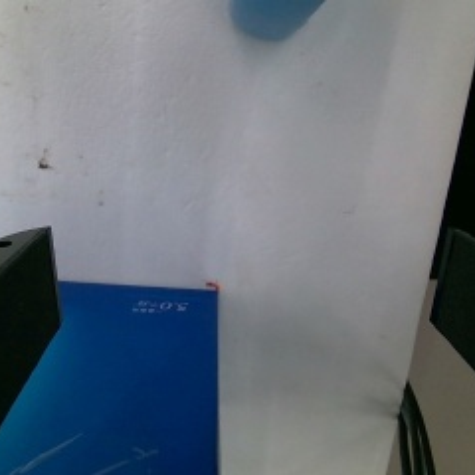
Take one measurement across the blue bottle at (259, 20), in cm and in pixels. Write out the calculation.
Actual size ≈ 4.1 cm
Edges: (234, 20), (305, 20)
Apparent size = 305 − 234 = 71 px
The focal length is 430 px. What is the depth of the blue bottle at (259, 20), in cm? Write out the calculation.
Depth = focal length × actual size / apparent size = 430 × 4.1 / 71 = 24.8 cm
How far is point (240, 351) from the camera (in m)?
0.309
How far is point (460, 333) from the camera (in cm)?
9.6
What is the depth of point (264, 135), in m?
0.264
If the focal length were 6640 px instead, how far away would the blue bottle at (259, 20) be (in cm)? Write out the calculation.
Depth = focal length × actual size / apparent size = 6640 × 4.1 / 71 = 383.4 cm
